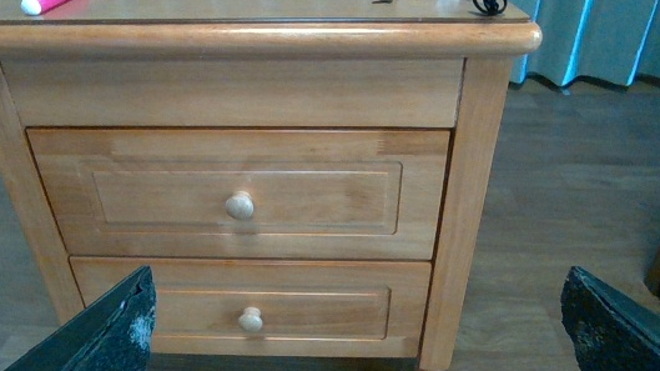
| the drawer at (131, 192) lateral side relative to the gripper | left |
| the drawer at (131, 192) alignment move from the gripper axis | 17.6 centimetres to the left; 18.5 centimetres down |
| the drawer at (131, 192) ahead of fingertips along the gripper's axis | 31.5 centimetres |
